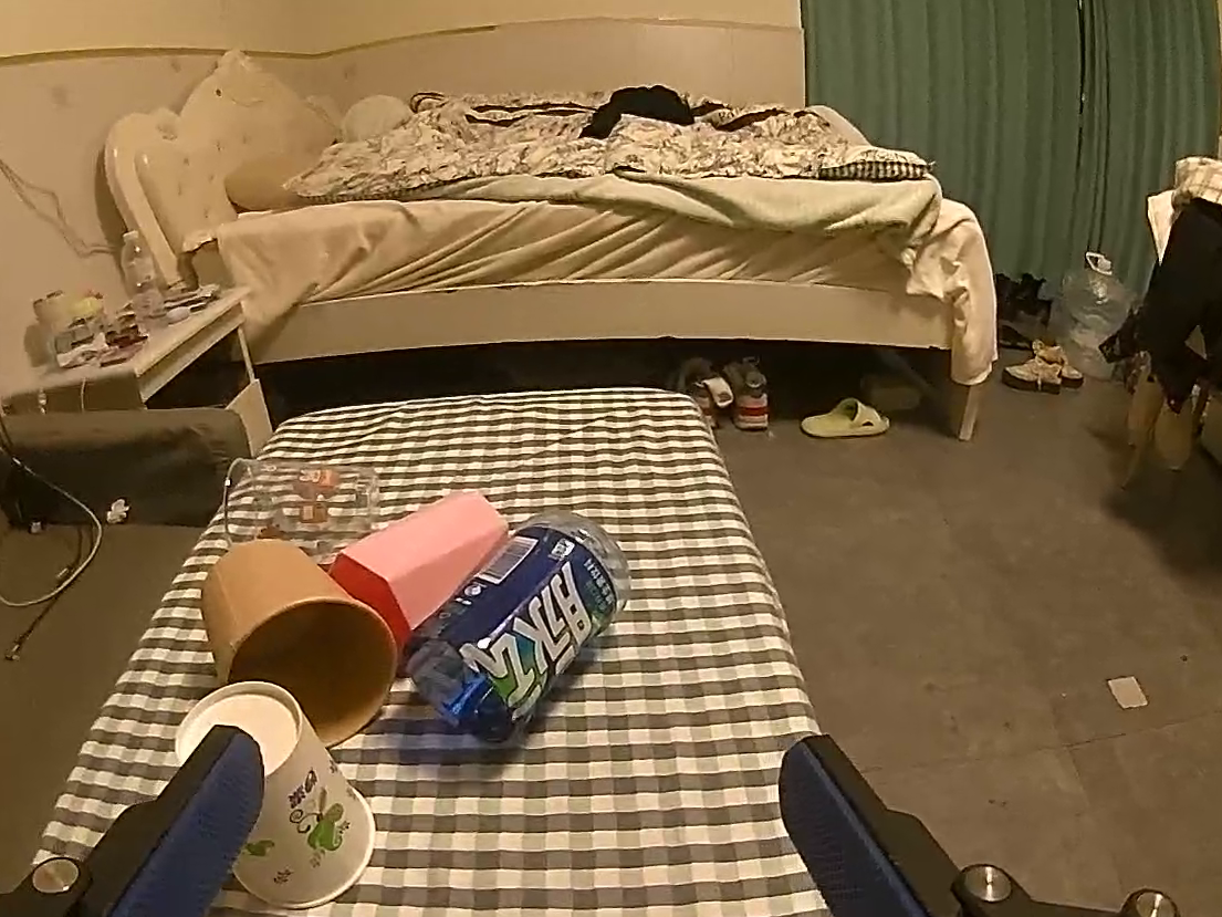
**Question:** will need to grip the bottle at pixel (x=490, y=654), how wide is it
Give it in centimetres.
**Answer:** Around 6.1 cm.

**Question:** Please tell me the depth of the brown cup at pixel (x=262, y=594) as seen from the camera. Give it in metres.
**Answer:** Around 0.298 m.

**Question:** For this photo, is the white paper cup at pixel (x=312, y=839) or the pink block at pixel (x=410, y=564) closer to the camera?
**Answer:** The white paper cup.

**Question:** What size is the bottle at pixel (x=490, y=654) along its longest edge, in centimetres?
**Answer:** Around 12.1 cm.

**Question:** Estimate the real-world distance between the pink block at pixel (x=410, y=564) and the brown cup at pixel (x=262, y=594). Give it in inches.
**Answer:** Around 3.2 in.

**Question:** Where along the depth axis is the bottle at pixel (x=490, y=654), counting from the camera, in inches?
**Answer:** Around 11.2 in.

